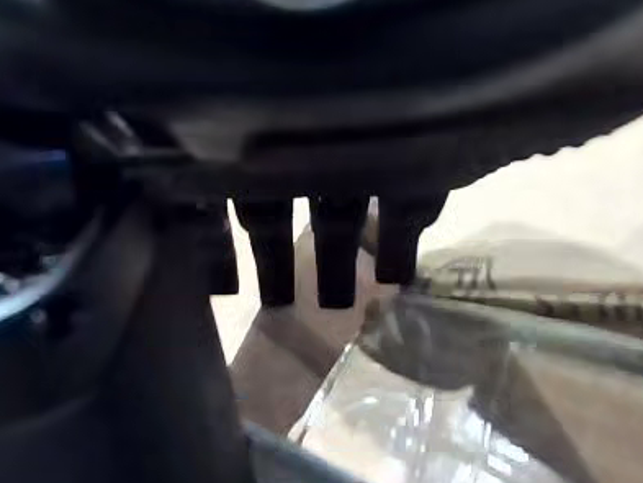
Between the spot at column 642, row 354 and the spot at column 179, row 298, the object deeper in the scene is the spot at column 642, row 354.
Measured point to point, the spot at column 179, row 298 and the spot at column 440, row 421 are 0.10 metres apart.
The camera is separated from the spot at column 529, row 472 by 0.12 metres.
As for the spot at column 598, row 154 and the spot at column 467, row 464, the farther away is the spot at column 598, row 154.
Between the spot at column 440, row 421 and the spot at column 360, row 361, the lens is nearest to the spot at column 440, row 421.
